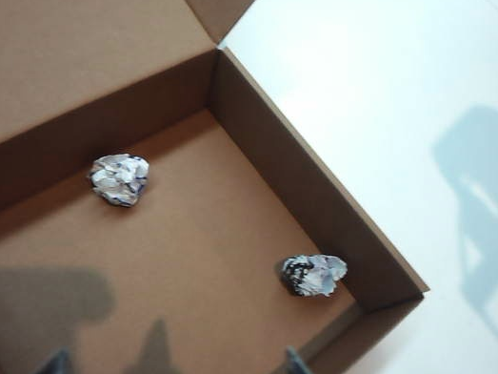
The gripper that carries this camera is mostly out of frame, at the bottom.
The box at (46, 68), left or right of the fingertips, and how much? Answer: 8.7 cm to the left.
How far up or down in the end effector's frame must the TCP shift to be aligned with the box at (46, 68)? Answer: 2.4 cm up.
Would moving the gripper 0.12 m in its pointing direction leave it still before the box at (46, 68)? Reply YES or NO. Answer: YES.
